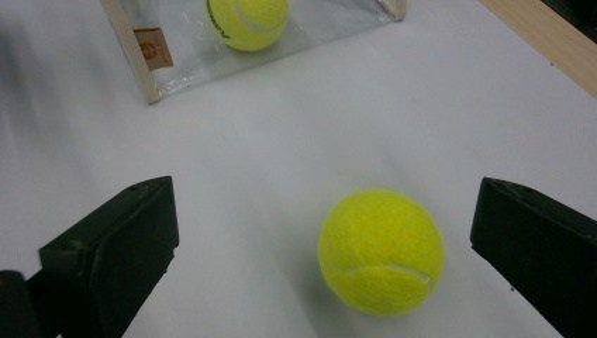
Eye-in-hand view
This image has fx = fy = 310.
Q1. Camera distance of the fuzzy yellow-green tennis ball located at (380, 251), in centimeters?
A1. Depth: 14.2 centimeters.

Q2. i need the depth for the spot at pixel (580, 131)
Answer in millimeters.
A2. 253 millimeters, roughly.

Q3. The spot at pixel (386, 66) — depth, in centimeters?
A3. Approximately 27.4 centimeters.

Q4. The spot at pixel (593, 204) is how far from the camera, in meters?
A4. 0.226 meters.

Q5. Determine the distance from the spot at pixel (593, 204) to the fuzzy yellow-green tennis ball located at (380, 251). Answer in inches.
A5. I get 7.8 inches.

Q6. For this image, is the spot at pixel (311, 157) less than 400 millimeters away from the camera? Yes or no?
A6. yes

